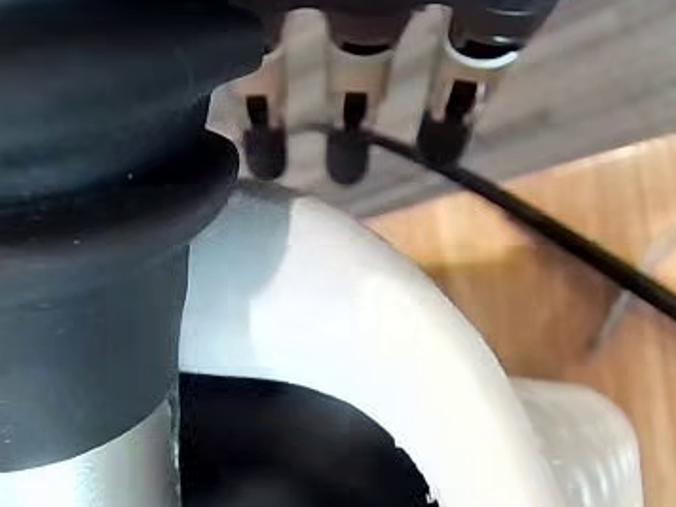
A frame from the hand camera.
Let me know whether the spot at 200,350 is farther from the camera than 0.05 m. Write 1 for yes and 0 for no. 1
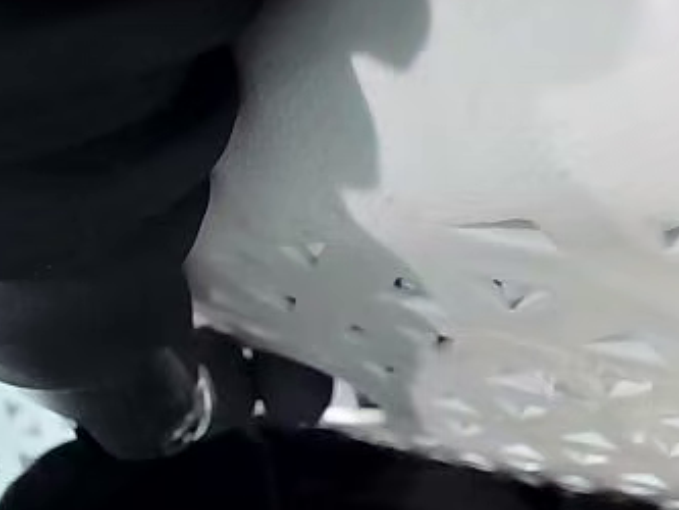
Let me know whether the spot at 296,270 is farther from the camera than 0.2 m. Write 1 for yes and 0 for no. 0
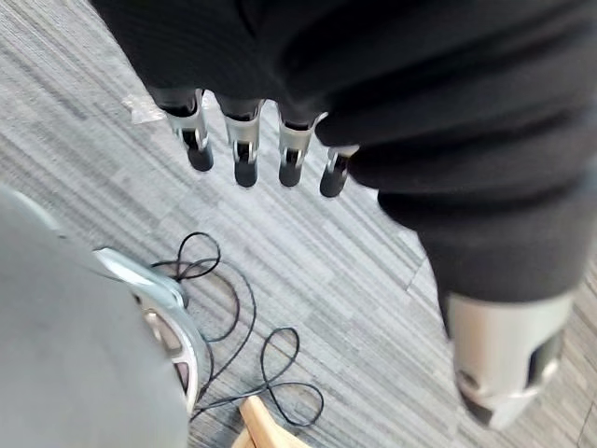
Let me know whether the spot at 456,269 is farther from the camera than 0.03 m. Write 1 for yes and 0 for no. 1
